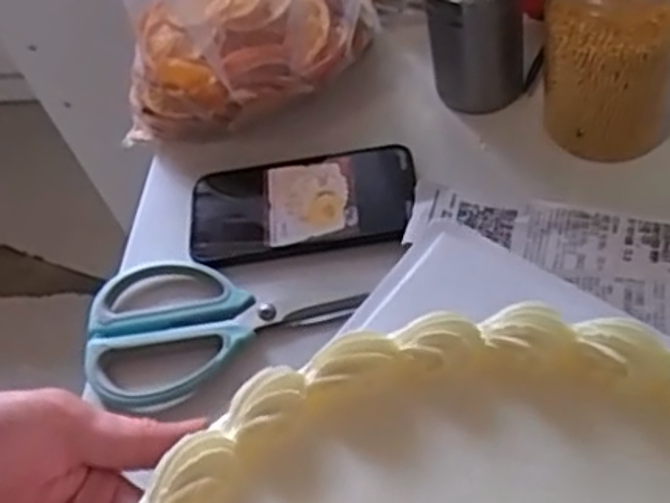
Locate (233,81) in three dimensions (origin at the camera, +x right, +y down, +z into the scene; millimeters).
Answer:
(-65, -111, 575)

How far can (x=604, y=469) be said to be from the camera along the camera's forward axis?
21.7cm

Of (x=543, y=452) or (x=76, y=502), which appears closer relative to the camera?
(x=543, y=452)

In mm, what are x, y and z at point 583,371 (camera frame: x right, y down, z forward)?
(66, 32, 225)

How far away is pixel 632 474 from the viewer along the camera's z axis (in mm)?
215

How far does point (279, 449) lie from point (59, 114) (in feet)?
3.274

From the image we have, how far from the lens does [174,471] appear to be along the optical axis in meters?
0.227

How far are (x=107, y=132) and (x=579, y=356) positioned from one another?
0.972 m

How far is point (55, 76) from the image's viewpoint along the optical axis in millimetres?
1088

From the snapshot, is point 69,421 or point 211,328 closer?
point 69,421

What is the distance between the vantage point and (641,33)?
1.612ft

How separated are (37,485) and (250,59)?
32.0 centimetres

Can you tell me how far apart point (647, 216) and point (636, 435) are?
33.0 centimetres

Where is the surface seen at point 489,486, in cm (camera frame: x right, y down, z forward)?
(3.9, 6.0, 22.0)

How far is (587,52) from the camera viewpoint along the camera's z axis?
0.495 metres

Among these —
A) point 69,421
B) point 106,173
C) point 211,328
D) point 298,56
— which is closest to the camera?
point 69,421

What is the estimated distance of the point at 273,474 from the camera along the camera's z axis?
228mm

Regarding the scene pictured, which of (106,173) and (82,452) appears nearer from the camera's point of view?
(82,452)

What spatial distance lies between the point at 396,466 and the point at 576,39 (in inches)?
13.67

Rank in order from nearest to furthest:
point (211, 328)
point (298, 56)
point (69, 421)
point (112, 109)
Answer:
point (69, 421) < point (211, 328) < point (298, 56) < point (112, 109)

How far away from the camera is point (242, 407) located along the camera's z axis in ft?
0.770

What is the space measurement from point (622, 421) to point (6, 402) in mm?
249

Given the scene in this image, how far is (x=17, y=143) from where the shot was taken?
5.924ft
